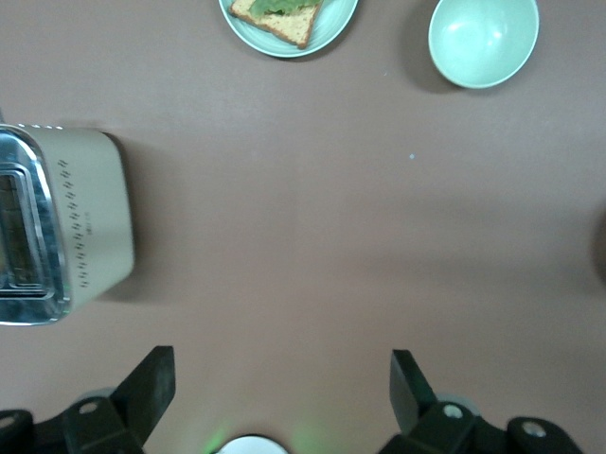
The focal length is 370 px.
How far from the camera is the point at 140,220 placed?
1.988 ft

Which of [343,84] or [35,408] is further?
[35,408]

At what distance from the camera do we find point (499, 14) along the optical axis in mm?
484

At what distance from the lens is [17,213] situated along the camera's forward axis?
1.429ft

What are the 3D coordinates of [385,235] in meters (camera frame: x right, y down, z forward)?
(0.127, 0.008, 0.583)

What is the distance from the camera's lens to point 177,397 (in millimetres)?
680

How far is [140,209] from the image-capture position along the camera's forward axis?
60.2cm

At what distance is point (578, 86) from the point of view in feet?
1.687

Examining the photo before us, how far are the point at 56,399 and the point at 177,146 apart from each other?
551 millimetres

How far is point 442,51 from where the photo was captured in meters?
0.495

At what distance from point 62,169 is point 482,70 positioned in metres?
0.560

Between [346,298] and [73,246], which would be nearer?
[73,246]

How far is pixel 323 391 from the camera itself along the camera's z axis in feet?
2.149

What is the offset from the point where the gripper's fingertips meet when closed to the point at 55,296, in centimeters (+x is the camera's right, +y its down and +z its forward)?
(-30.1, 1.9, 28.7)

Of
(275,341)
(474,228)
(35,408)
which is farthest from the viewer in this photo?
(35,408)

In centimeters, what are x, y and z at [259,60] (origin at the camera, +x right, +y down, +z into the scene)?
(-6.8, -25.2, 53.7)

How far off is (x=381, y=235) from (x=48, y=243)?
452 millimetres

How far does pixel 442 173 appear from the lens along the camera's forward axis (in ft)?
1.822

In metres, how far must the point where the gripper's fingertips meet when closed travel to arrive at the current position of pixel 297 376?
0.527

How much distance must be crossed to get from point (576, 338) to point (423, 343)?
0.247m

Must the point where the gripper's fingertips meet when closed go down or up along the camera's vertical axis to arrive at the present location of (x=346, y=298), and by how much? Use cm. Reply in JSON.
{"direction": "down", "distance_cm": 5.0}

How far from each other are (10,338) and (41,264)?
0.360 m

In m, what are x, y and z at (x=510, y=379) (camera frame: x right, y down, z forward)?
(0.351, 0.255, 0.624)

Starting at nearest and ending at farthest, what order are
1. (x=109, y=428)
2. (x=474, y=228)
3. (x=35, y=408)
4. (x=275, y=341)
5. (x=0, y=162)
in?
(x=109, y=428), (x=0, y=162), (x=474, y=228), (x=275, y=341), (x=35, y=408)

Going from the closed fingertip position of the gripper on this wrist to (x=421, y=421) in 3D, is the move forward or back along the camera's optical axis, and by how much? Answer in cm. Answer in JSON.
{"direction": "back", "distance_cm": 6.2}

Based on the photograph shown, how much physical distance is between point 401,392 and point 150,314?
0.605m

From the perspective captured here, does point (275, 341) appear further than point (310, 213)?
Yes
